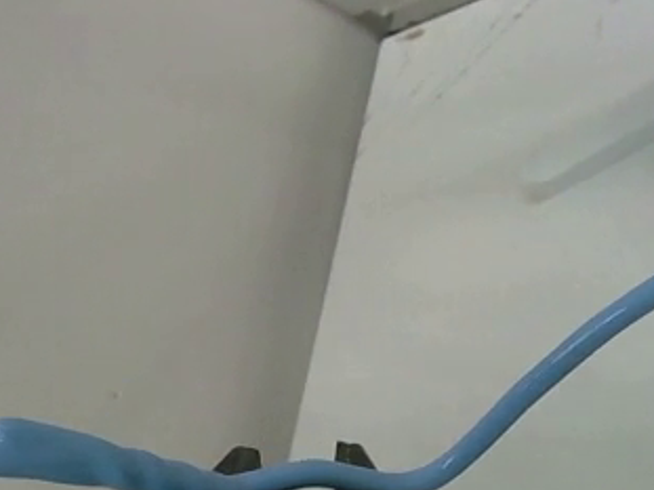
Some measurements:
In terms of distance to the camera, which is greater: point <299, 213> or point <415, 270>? The farther one is point <299, 213>.
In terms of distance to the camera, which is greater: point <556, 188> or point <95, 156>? The farther one is point <95, 156>.
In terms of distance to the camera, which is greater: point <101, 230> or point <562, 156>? The farther one is point <101, 230>.
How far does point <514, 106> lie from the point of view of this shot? That's 68.3 centimeters.
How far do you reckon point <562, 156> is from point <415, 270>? About 17.3 centimeters, straight-line.
